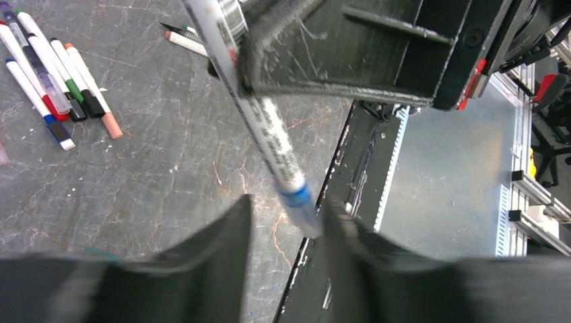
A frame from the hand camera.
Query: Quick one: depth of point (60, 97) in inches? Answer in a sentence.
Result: Point (60, 97) sits about 12.4 inches away.
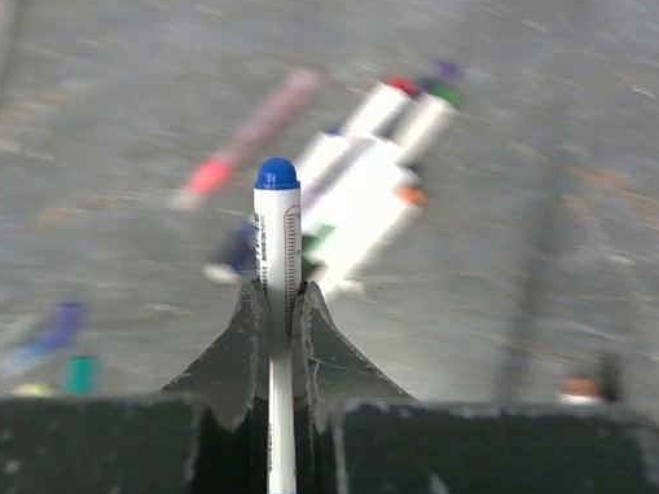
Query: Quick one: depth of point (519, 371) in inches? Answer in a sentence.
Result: Point (519, 371) sits about 10.5 inches away.
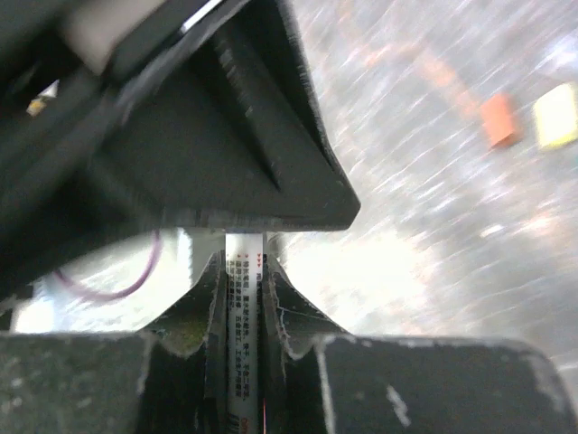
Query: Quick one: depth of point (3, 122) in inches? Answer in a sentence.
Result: Point (3, 122) sits about 2.5 inches away.
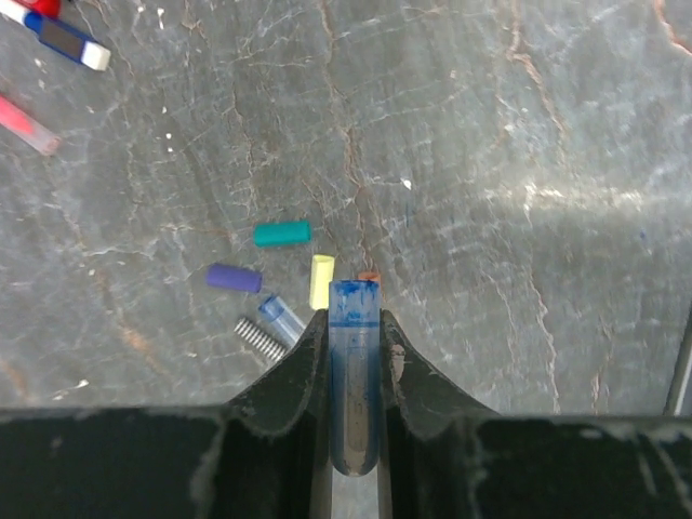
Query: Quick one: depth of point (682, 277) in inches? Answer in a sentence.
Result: Point (682, 277) sits about 9.7 inches away.
